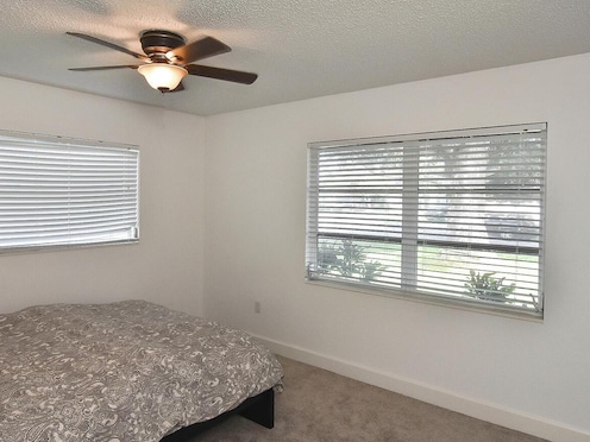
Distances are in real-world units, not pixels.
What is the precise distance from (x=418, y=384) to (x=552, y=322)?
1.07 meters

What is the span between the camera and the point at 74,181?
3.73 metres

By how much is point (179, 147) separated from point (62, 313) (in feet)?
7.00

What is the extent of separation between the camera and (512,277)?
2.89 metres

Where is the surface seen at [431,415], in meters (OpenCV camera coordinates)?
(0.97, 1.39, 3.02)

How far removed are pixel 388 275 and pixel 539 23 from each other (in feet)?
6.47

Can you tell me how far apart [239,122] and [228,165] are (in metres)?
0.47

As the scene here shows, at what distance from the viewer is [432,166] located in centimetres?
322

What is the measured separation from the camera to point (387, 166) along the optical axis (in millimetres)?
3463

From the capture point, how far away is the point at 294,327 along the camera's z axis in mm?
4079

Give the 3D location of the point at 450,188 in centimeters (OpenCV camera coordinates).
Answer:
(113, -24, 313)

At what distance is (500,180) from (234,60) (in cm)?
196

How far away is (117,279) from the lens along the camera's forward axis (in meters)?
4.05

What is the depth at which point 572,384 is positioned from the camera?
2.68 m

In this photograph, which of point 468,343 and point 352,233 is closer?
point 468,343

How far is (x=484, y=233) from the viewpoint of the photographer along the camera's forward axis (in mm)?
2985

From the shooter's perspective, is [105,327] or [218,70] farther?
[105,327]

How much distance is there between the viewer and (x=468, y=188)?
3052mm

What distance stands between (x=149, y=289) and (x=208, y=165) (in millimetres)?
1504

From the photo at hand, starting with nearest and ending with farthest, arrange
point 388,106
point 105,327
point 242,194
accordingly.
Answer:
point 105,327
point 388,106
point 242,194

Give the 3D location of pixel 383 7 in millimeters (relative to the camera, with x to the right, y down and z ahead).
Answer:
(421, -1017, 2056)

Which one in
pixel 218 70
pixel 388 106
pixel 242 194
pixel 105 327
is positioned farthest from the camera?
pixel 242 194

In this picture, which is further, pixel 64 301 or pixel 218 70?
pixel 64 301
